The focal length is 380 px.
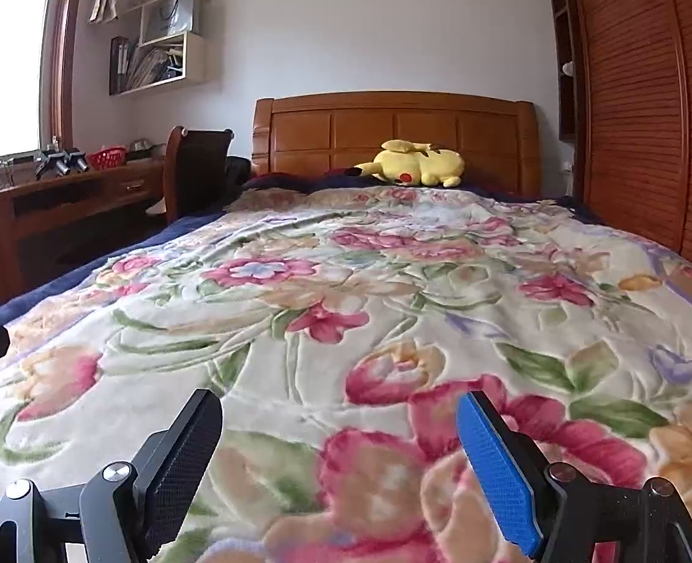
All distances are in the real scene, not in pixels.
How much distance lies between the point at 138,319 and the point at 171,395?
20.7cm

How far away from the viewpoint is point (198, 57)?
5.664ft

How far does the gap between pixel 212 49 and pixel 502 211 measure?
179.3 cm

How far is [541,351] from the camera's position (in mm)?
388

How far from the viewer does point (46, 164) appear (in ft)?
3.847

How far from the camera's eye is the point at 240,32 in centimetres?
173.9

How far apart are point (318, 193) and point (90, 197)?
0.975m

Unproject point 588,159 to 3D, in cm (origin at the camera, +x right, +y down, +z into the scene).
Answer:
(102.1, -52.1, 129.4)

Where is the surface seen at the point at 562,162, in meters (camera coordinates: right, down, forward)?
(1.155, -0.641, 1.708)

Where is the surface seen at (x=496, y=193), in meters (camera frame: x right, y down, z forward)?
(0.656, -0.387, 1.529)

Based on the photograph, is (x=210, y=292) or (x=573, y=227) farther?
(x=573, y=227)

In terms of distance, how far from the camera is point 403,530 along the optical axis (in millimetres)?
191

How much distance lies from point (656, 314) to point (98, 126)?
2.413m

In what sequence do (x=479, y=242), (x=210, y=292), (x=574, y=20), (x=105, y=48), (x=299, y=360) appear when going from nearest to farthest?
(x=299, y=360) < (x=210, y=292) < (x=479, y=242) < (x=574, y=20) < (x=105, y=48)

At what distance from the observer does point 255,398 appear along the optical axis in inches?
12.87

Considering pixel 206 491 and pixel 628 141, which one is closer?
pixel 206 491

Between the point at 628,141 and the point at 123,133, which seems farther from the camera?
the point at 123,133

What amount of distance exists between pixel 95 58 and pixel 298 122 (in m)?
1.274

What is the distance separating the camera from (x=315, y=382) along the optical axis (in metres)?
0.354

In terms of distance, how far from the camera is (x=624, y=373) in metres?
0.316

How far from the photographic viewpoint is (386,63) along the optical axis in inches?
67.34

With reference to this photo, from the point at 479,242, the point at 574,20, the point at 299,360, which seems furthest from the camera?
the point at 574,20

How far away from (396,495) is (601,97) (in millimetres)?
1600
